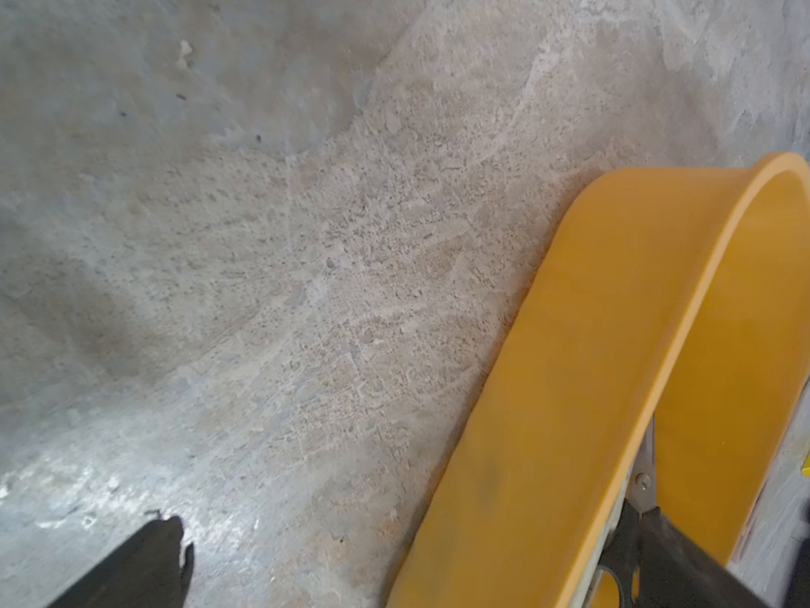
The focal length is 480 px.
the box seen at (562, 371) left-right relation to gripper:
right
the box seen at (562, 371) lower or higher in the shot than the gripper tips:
higher
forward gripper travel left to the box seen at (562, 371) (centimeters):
6.3
